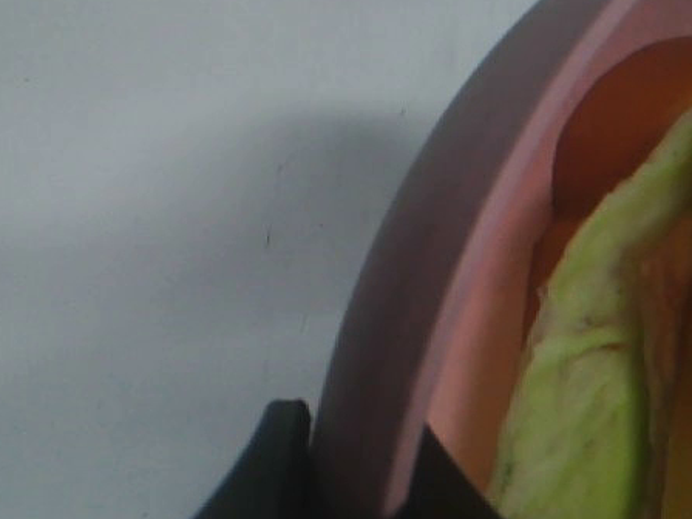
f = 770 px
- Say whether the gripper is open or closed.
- Partly open, around the rim
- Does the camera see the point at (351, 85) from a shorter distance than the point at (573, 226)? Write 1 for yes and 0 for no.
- 0
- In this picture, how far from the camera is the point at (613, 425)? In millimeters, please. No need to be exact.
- ~127 millimeters
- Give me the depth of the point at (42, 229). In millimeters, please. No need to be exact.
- ~258 millimeters
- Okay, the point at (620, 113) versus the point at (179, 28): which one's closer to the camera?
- the point at (620, 113)
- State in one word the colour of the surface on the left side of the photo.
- Grey
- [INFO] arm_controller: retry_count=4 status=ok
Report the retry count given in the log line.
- 4 retries
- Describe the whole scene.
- A pinkish dish with a curved rim sits on a pale grey surface marked with a few small dark flecks. Inside it are a light green, wavy-looking item and something orange. Dark gripper tips show at the bottom edge of the view.
